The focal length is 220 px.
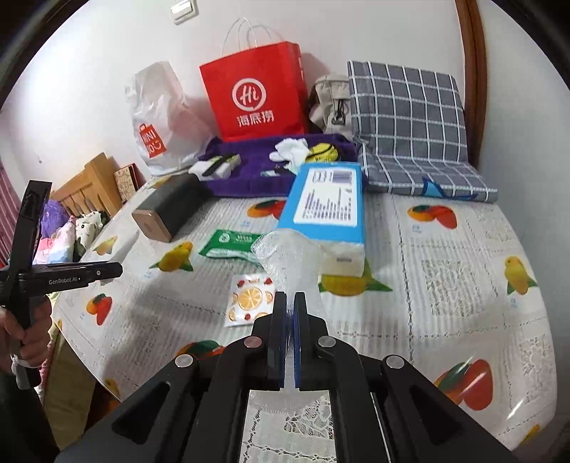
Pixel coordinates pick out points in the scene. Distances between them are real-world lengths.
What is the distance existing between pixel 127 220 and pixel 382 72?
0.67 m

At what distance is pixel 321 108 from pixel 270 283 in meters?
0.43

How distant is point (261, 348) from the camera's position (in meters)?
0.07

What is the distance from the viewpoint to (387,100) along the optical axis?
336 mm

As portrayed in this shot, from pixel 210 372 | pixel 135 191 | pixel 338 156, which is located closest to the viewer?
pixel 210 372

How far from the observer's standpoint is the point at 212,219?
355 millimetres

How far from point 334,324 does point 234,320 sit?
102mm

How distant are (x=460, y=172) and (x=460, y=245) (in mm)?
183

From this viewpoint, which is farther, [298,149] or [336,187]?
[298,149]

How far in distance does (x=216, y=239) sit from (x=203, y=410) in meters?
0.28

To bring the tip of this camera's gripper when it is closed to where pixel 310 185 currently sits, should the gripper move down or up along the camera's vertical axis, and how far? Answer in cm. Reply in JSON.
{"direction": "up", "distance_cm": 10.8}

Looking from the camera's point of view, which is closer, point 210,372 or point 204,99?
point 210,372

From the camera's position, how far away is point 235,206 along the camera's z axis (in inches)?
14.42

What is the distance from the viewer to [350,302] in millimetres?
210

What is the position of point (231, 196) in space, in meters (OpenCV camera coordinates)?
(-0.106, -0.083, 0.382)

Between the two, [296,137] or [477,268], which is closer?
[477,268]

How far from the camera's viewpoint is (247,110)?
459mm

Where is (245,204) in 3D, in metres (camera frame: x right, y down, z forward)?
(-0.076, -0.065, 0.365)

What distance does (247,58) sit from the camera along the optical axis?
0.36 m

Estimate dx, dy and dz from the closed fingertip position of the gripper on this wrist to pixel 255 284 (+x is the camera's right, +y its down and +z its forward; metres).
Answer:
(-0.040, 0.011, 0.116)

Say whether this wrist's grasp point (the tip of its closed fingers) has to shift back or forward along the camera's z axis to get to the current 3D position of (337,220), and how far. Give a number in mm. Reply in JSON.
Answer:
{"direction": "forward", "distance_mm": 85}

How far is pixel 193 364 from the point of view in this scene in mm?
62

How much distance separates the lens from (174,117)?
432mm

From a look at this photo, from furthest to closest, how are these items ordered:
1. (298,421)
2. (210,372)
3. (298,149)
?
(298,149)
(298,421)
(210,372)

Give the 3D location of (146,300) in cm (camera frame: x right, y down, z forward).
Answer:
(-19.9, 8.0, 25.0)

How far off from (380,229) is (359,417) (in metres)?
0.26

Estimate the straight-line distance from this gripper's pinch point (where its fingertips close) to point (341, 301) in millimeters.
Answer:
101
